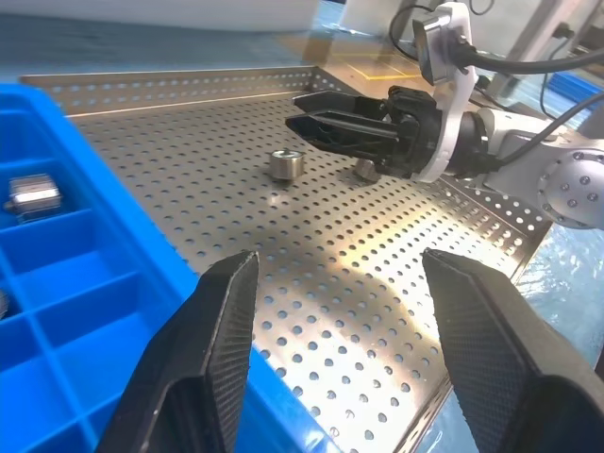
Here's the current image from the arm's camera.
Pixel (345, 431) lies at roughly 21 cm from the camera.
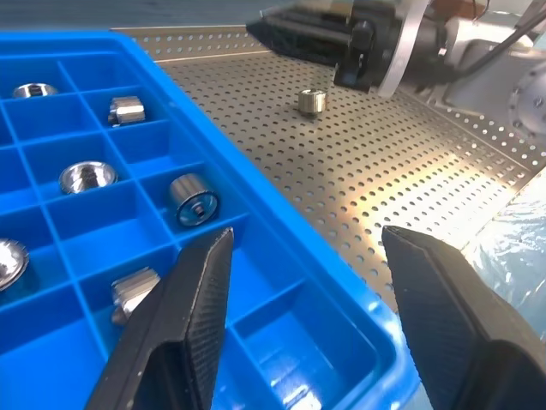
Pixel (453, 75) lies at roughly 24 cm from the camera.
